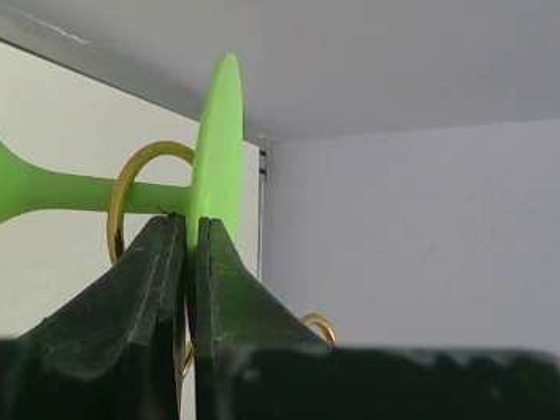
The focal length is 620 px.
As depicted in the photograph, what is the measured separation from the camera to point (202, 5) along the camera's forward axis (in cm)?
52.0

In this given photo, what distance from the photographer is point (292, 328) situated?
84 mm

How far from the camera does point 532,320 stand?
2.809ft

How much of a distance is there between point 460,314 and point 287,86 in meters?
0.403

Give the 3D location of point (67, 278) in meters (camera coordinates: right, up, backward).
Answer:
(-0.202, -0.065, -0.580)

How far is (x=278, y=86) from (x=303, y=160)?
0.914ft

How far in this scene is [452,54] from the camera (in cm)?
62.9

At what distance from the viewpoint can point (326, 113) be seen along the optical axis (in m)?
0.854

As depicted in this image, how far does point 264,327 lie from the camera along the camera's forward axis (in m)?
0.083

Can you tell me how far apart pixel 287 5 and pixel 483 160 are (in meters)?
0.476

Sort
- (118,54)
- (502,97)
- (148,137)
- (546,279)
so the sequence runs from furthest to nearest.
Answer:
(546,279) → (502,97) → (148,137) → (118,54)

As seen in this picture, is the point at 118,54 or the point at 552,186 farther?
the point at 552,186

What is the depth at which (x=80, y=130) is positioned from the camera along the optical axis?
597 mm

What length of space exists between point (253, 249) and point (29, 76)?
47.1 cm

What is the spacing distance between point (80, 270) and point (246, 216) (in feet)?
1.182

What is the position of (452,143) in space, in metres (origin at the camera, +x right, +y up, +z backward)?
(0.246, 0.097, -0.914)

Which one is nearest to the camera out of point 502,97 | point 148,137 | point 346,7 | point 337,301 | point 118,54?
point 346,7

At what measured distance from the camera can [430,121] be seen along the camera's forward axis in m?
0.881

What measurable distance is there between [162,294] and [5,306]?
0.478m

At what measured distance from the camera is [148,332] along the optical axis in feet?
0.263

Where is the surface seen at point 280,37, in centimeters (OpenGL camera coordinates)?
(0.0, 16.6, -58.9)

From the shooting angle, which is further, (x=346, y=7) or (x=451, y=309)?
(x=451, y=309)
